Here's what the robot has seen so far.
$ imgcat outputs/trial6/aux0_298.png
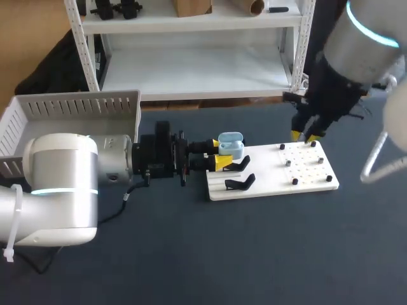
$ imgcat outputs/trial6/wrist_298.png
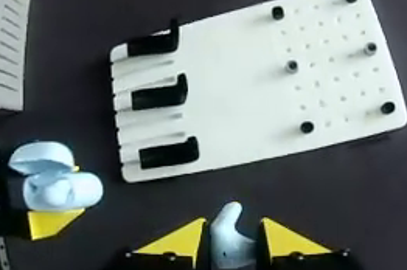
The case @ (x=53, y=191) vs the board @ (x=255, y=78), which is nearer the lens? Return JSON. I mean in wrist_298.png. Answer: {"value": "case"}
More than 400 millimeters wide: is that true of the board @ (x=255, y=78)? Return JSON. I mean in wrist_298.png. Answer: {"value": false}
